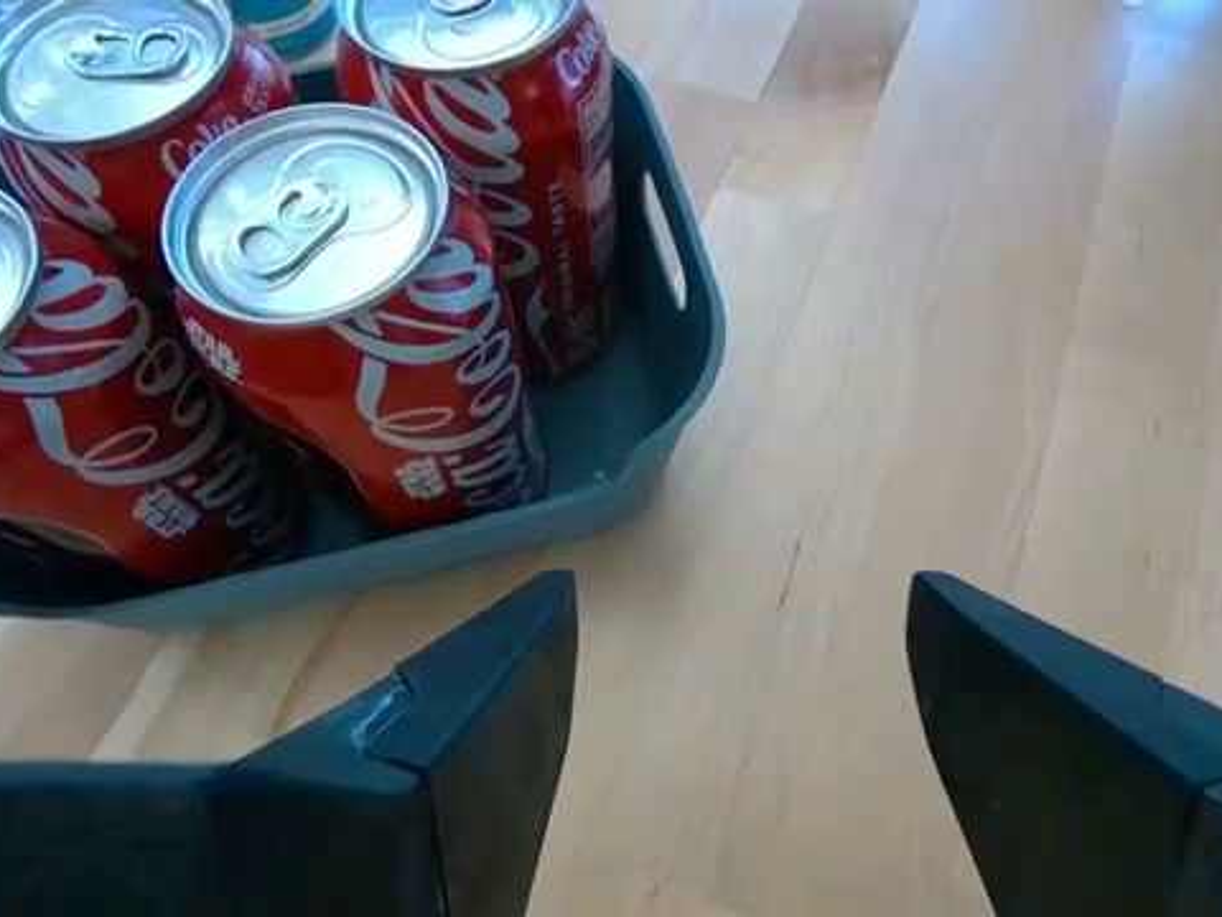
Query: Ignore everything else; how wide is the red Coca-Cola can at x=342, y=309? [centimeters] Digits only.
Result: 5.8
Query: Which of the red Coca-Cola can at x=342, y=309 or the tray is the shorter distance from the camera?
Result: red Coca-Cola can
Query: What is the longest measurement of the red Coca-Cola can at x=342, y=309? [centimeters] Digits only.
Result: 10.0
